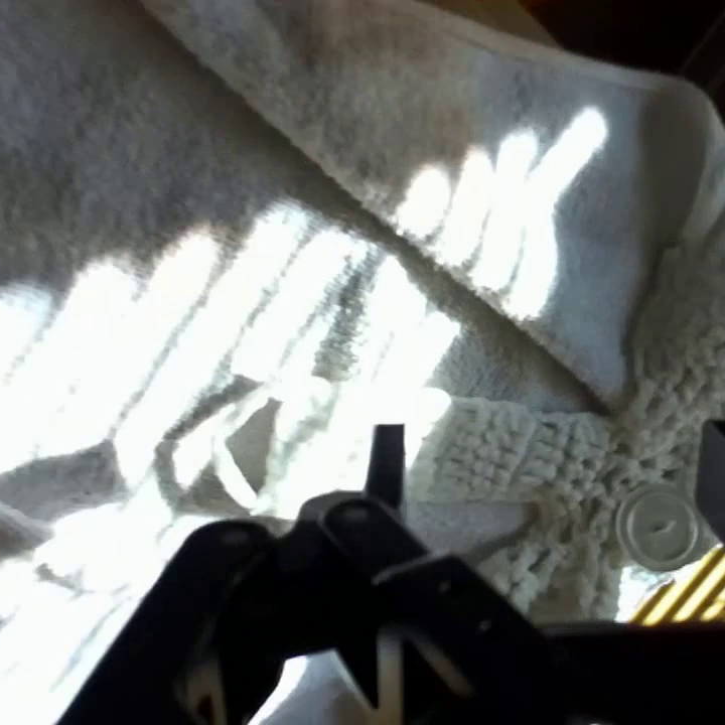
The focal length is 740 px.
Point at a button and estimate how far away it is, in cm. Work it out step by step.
Location: (658, 525)
Endpoints: (658, 485), (658, 570)
Apparent span = 570 - 485 = 85 px
Actual span ≈ 3.1 cm
Depth = focal length * actual span / apparent span = 740 * 3.1 / 85 = 27.0 cm
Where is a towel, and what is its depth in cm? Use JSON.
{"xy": [197, 233], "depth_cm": 21.2}
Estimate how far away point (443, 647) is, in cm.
8.5
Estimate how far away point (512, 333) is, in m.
0.26
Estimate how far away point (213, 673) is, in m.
0.09
